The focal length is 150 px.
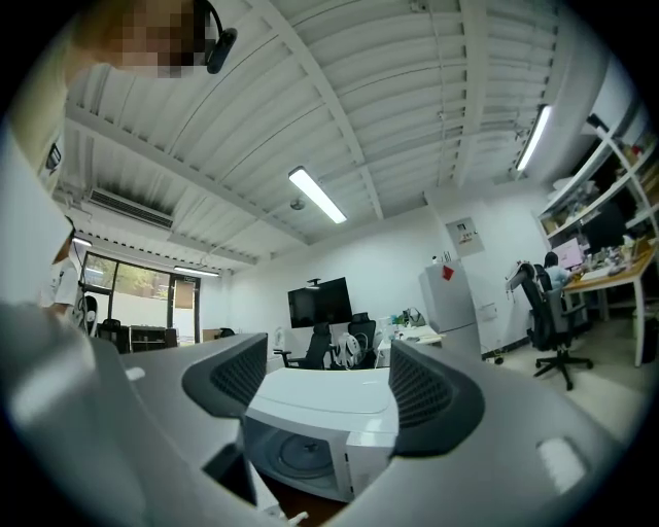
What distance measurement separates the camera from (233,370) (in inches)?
2.10

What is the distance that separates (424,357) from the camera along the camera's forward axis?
56 millimetres

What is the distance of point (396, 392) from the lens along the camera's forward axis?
6.7cm

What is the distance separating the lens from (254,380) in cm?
6.8

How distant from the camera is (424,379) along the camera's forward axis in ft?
0.165

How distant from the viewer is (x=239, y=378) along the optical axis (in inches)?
2.23

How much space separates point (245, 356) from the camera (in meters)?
0.063

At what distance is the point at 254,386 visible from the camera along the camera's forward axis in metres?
0.067
